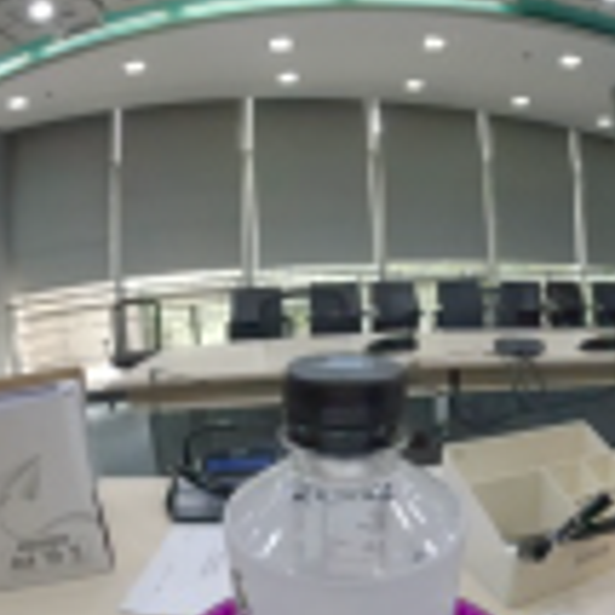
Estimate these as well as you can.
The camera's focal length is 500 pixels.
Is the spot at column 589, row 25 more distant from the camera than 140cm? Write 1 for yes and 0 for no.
1
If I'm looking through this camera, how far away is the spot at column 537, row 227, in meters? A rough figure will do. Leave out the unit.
5.69
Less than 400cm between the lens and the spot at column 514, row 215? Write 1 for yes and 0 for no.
0
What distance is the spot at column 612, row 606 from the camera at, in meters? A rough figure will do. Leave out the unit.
0.35
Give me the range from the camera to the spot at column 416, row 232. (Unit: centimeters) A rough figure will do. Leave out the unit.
548
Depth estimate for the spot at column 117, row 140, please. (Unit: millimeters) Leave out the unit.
4945
